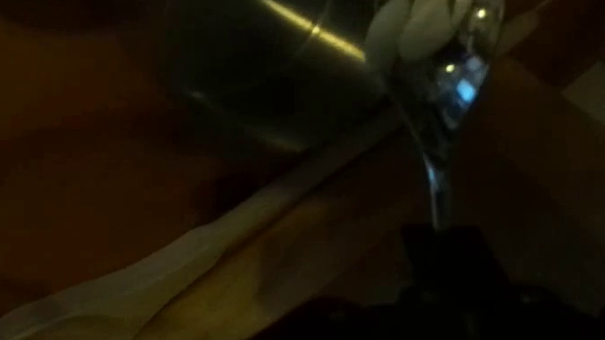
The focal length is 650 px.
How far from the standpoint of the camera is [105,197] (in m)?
0.242

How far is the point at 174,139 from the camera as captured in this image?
24.4 centimetres

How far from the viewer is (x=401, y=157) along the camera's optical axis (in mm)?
308

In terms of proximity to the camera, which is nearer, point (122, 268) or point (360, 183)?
point (122, 268)

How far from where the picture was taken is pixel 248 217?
0.286 metres

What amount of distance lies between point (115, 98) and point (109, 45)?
20mm

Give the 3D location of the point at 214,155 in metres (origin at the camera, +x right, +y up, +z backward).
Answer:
(-0.035, 0.006, -0.262)

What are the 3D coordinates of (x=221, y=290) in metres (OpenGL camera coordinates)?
(-0.036, -0.054, -0.291)

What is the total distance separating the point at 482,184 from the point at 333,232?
0.070m

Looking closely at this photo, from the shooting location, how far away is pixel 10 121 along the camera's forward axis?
0.201 m

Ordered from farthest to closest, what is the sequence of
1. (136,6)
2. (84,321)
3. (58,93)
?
1. (84,321)
2. (58,93)
3. (136,6)

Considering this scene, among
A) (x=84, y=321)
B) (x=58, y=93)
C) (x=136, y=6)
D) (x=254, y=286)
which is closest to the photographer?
(x=136, y=6)

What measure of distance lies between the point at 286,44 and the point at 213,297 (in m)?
0.126

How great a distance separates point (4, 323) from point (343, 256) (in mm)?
136

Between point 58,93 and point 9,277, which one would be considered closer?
point 58,93

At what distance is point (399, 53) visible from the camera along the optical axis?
159mm

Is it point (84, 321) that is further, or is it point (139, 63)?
point (84, 321)

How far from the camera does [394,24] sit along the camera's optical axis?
0.517ft

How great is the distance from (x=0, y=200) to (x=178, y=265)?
0.080 meters

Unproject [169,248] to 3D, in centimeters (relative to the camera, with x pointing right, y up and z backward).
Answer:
(-5.6, -3.3, -27.8)

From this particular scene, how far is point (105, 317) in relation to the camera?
26.8cm

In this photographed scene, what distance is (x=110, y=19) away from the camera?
19.9 centimetres

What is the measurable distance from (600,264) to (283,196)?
13.5cm
